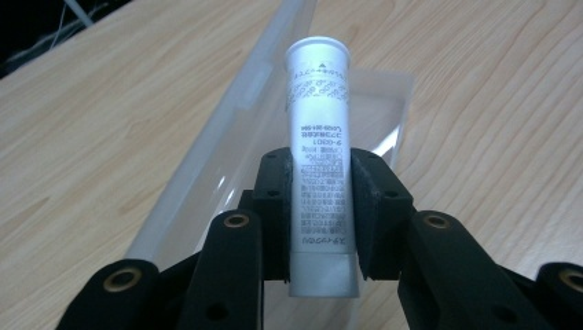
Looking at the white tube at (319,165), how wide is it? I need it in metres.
0.019 m
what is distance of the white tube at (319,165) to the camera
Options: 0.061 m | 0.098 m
0.098 m
